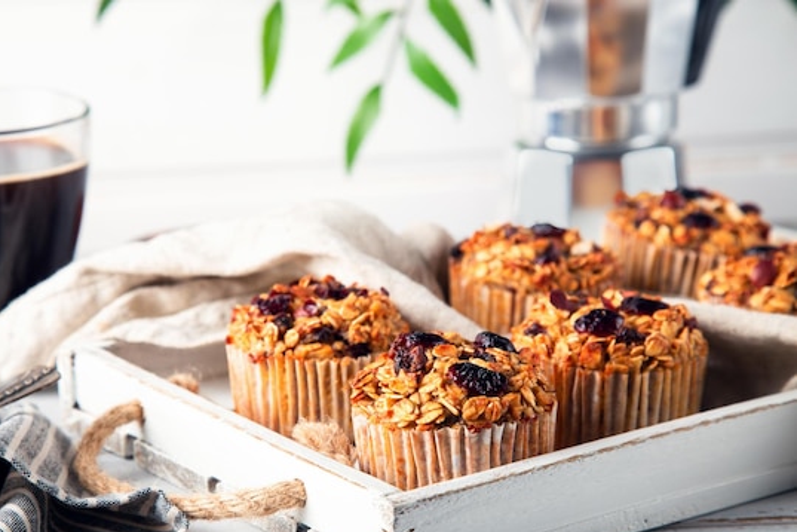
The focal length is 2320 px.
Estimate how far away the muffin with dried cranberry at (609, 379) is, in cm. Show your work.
Endpoints: (513, 343), (707, 343)
True size ~ 6.8 cm
Size in pixels = 707 - 513 = 194 px
Distance from the camera = focal length * true size / size in pixels = 2320 * 6.8 / 194 = 81.3 cm
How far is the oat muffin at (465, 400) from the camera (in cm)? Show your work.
Endpoints: (351, 410), (556, 410)
True size ~ 6.7 cm
Size in pixels = 556 - 351 = 205 px
Distance from the camera = focal length * true size / size in pixels = 2320 * 6.7 / 205 = 75.8 cm
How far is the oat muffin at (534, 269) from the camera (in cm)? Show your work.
Endpoints: (454, 308), (600, 245)
True size ~ 6.3 cm
Size in pixels = sqrt((600 - 454)**2 + (308 - 245)**2) = 159 px
Distance from the camera = focal length * true size / size in pixels = 2320 * 6.3 / 159 = 91.9 cm
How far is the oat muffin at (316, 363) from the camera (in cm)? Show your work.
Endpoints: (227, 329), (409, 329)
True size ~ 6.6 cm
Size in pixels = 409 - 227 = 182 px
Distance from the camera = focal length * true size / size in pixels = 2320 * 6.6 / 182 = 84.1 cm
